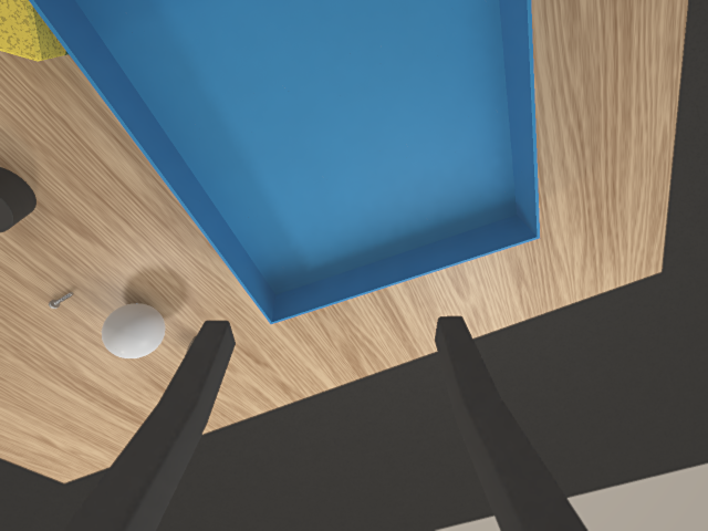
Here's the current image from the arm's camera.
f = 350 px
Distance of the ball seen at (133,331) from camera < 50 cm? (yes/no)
yes
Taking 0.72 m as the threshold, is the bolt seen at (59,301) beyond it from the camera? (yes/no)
no
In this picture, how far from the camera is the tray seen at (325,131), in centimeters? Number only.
28.9
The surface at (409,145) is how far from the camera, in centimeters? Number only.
30.1
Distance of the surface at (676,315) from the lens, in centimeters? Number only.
187.8
